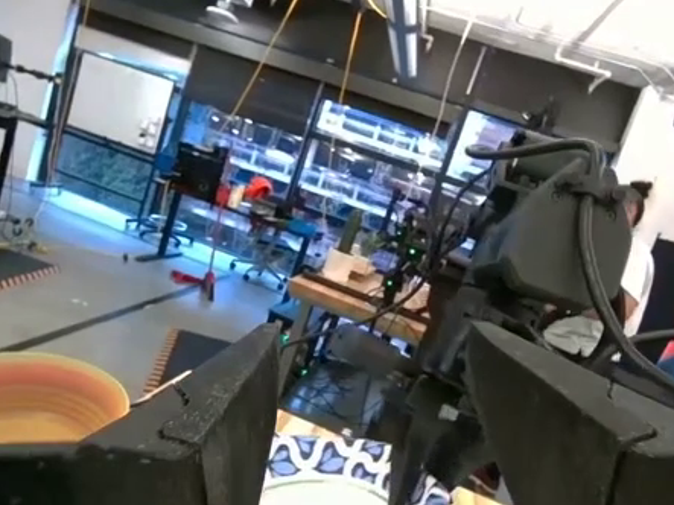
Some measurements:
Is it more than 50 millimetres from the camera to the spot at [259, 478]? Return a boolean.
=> True
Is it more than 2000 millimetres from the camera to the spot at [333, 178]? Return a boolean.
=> True
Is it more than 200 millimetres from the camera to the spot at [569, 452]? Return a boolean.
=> False
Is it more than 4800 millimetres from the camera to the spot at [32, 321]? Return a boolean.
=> False
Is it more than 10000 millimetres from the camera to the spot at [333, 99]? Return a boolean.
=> False
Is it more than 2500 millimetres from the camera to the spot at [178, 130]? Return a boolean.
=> True
